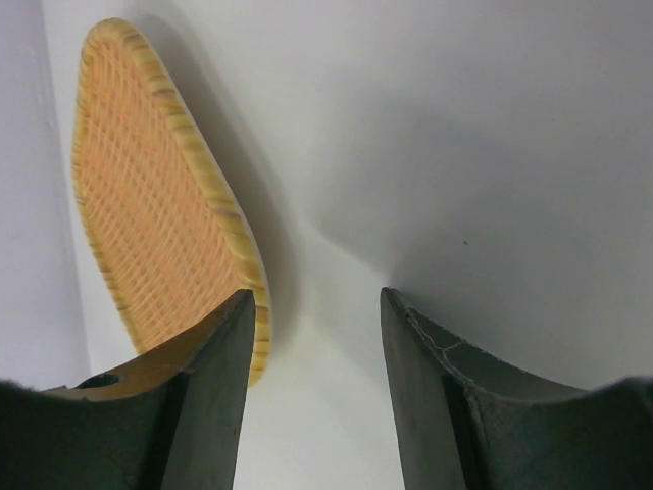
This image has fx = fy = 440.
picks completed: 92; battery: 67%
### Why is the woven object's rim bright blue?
Its rim isn't blue; it's yellowish.

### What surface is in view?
It's a smooth, plain whitish-grey surface.

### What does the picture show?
A woven orange-tan object with a yellowish rim, like a shallow basket or tray, lies on a plain pale surface beside the dark fingers of a gripper.

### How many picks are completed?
92 picks

### How far into the scene is the point located at (151, 204), counting from the camera (inches)?
10.6

